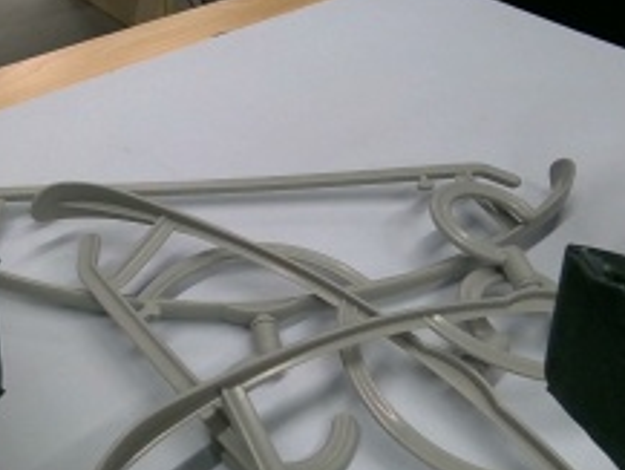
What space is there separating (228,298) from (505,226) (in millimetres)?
167

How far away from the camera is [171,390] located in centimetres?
27.5

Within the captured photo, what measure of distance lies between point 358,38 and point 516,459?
394mm

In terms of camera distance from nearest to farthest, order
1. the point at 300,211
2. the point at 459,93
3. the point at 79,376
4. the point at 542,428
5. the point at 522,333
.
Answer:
the point at 79,376
the point at 542,428
the point at 522,333
the point at 300,211
the point at 459,93

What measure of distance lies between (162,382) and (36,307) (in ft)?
0.26

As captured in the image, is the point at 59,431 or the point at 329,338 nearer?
the point at 59,431

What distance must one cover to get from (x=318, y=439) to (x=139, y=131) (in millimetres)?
249

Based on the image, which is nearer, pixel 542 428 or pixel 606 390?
pixel 606 390

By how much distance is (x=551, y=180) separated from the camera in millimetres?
421

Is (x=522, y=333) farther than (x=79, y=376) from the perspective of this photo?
Yes

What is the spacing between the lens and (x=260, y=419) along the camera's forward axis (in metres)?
0.27

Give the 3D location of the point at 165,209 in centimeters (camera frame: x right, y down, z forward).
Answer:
(-7.7, -1.3, 31.7)

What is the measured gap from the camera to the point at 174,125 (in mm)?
430

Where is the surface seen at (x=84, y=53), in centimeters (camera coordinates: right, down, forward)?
(-20.1, -16.1, 52.9)

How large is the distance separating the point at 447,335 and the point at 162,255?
0.498ft

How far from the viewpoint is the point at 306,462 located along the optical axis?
258mm

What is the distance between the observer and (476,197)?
39.1 centimetres

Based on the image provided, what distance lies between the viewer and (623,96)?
53.4cm

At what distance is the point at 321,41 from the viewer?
550 mm

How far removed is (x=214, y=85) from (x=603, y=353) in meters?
0.42

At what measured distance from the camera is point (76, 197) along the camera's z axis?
1.041 ft

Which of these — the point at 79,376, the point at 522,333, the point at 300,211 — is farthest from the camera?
the point at 300,211

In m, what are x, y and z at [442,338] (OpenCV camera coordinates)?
(0.061, 0.051, 0.319)
